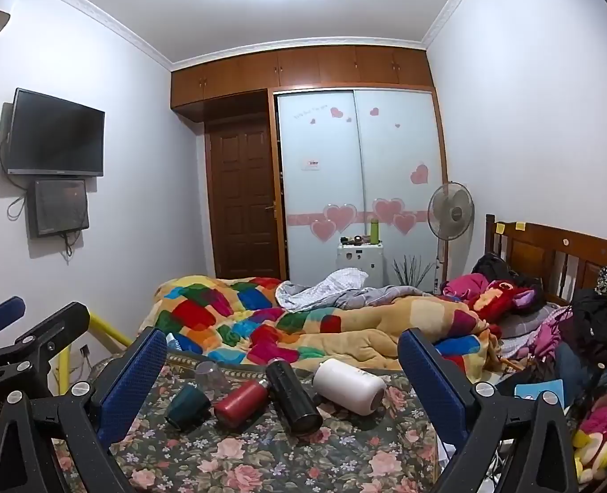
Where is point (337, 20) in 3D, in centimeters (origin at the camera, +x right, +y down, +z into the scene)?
(33.1, -189.2, 171.5)

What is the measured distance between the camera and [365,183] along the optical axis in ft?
7.565

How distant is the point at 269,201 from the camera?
2983 mm

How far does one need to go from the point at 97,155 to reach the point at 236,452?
5.600 ft

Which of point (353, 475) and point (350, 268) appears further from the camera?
point (350, 268)

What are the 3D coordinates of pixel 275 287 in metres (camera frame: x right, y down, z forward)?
(-0.141, 0.204, 1.367)

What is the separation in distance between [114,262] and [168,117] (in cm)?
156.6

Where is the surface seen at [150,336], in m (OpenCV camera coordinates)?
(-0.063, 0.038, 0.097)

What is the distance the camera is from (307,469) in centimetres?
33.9

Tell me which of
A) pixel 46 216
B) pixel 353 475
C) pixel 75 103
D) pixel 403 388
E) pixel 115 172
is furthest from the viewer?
pixel 115 172

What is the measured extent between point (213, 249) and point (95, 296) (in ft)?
6.084

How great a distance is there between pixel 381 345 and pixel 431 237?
1791 mm

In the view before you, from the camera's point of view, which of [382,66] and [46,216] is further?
[382,66]

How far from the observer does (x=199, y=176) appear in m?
2.993

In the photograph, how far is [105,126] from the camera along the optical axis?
1.367 m

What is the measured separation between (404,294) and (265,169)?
2.298 metres

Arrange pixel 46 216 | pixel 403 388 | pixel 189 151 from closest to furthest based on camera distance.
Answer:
pixel 403 388 < pixel 46 216 < pixel 189 151

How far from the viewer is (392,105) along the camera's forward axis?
216.3 cm

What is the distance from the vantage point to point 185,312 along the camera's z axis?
967mm

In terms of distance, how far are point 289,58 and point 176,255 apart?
7.115 feet

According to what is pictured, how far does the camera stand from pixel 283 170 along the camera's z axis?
2.354 metres

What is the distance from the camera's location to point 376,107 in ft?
7.161

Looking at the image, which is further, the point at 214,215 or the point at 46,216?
the point at 214,215
